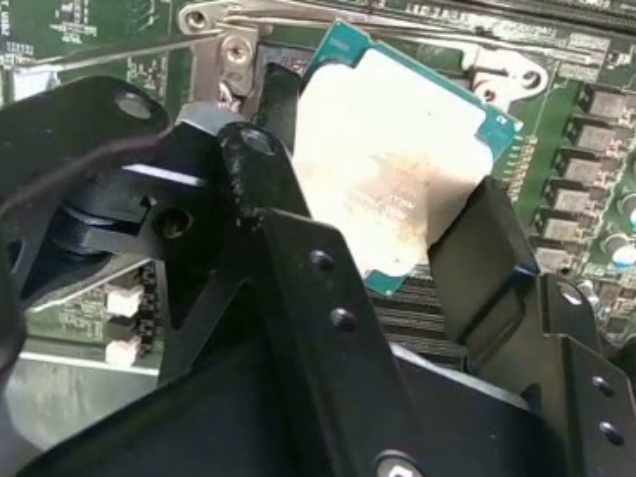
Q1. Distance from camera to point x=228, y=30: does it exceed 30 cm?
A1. no

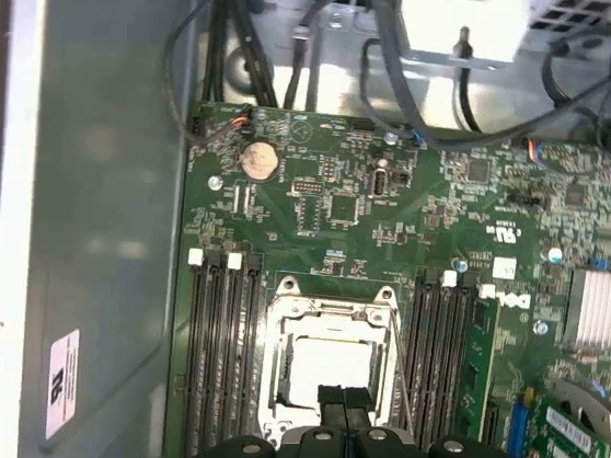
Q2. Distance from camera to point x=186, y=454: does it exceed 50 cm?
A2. no

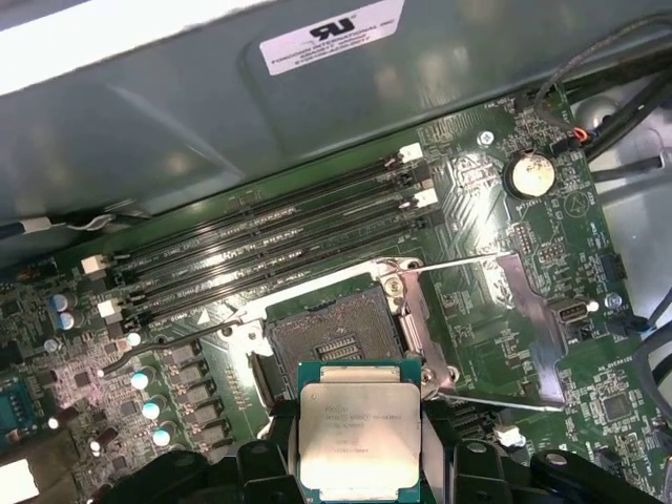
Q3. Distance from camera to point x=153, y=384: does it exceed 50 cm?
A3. no

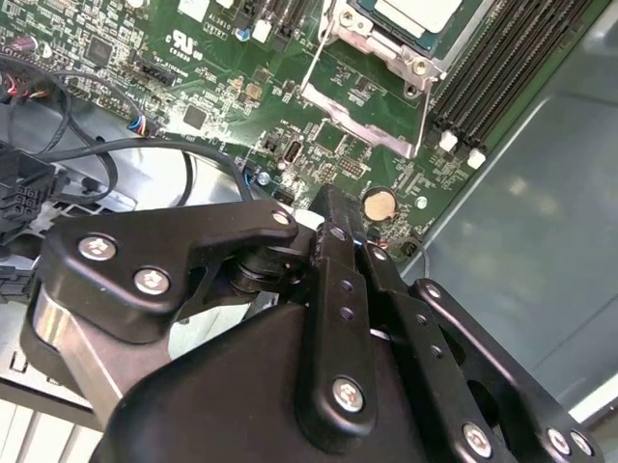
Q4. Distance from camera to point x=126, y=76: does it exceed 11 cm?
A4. yes

